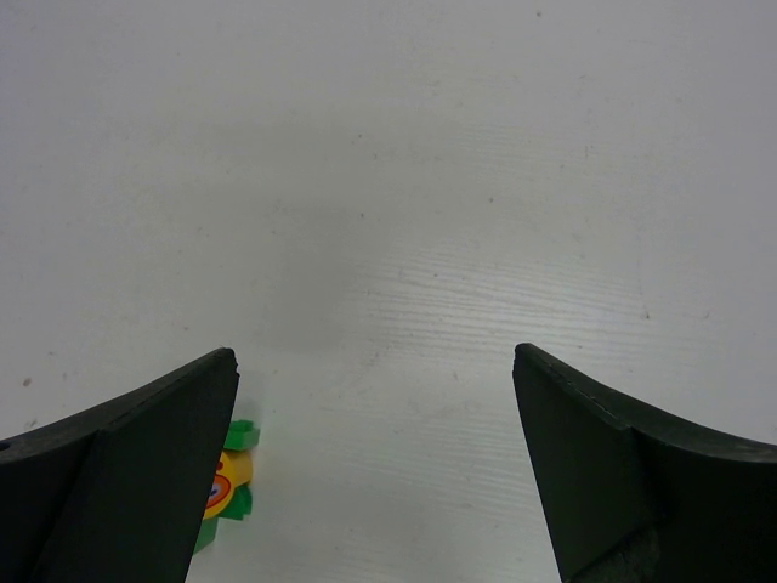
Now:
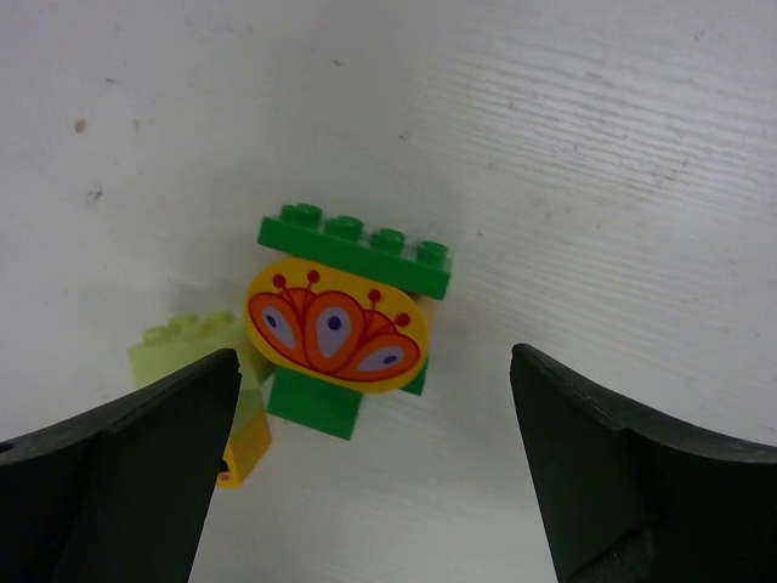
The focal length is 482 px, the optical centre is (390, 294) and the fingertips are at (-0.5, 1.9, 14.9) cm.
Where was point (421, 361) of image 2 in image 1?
[232, 490]
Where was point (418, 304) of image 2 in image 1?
[228, 456]
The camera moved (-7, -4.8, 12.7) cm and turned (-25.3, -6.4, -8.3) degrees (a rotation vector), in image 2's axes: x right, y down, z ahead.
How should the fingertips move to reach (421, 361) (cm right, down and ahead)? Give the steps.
Same point in image 1: (232, 490)
Lens distortion: small
Without the rotation = (232, 490) rotated by (25.3, 6.4, 8.3) degrees = (289, 247)
Parallax in x = 289 − 421 = -132 px
Pixels from centre = 289 − 390 = -101 px
Depth = (focal length × move right − pixels from centre × move ahead) / parallax = (482 × (-7) − (-101) × 12.7) / (-132) = (-3374 − (-1282.7)) / (-132) = -2091.3 / (-132) = 15.8 cm
Right of the camera = (x − centre x) × depth / focal length = (421 − 390) × 15.8 / 482 = 1.0 cm
Down from the camera = (y − centre y) × depth / focal length = (361 − 294) × 15.8 / 482 = 2.2 cm
Offset = (right, down, depth) − fingertips = (1.0, 2.2, 15.8) − (-0.5, 1.9, 14.9) = (1.5, 0.3, 0.9) cm
Would closing now pinch that exact spot? yes
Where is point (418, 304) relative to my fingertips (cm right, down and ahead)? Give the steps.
Same point in image 1: (228, 456)
Lens distortion: small
Without the rotation = (228, 456) rotated by (25.3, 6.4, 8.3) degrees = (286, 217)
Parallax in x = 286 − 418 = -132 px
Pixels from centre = 286 − 390 = -104 px
Depth = (focal length × move right − pixels from centre × move ahead) / parallax = (482 × (-7) − (-104) × 12.7) / (-132) = (-3374 − (-1320.8)) / (-132) = -2053.2 / (-132) = 15.6 cm
Right of the camera = (x − centre x) × depth / focal length = (418 − 390) × 15.6 / 482 = 0.9 cm
Down from the camera = (y − centre y) × depth / focal length = (304 − 294) × 15.6 / 482 = 0.3 cm
Offset = (right, down, depth) − fingertips = (0.9, 0.3, 15.6) − (-0.5, 1.9, 14.9) = (1.4, -1.6, 0.7) cm
Would closing now pinch that exact spot? no
